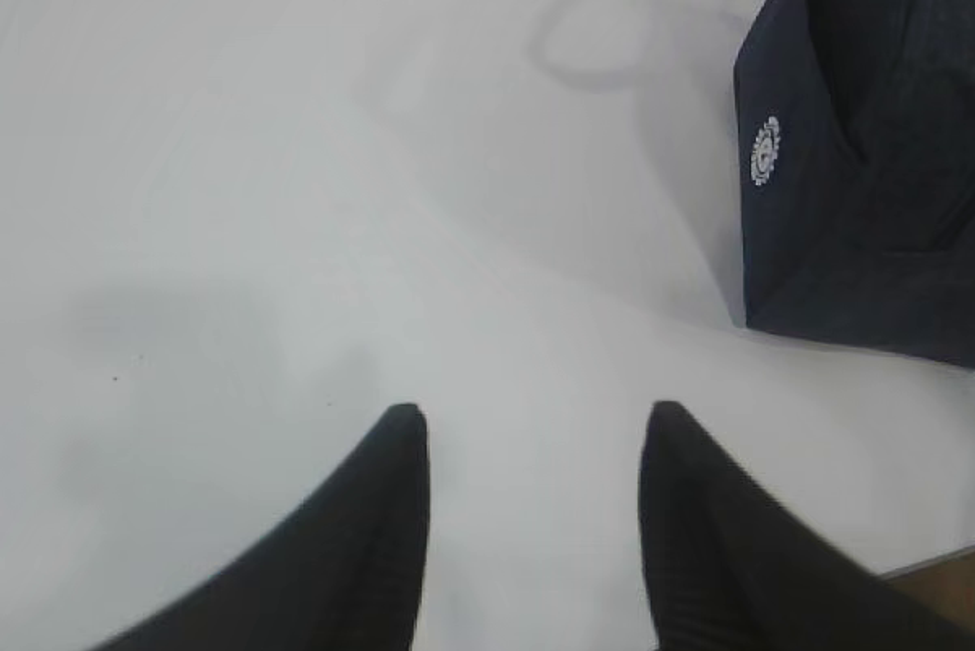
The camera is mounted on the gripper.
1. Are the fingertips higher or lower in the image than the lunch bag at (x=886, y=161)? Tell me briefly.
The fingertips are lower in the image.
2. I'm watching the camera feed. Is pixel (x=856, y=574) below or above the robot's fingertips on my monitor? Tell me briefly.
In the picture, pixel (x=856, y=574) is below the robot's fingertips.
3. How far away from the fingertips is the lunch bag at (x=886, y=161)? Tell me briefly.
Measured at the fingertips, my distance to the lunch bag at (x=886, y=161) is 20.0 cm.
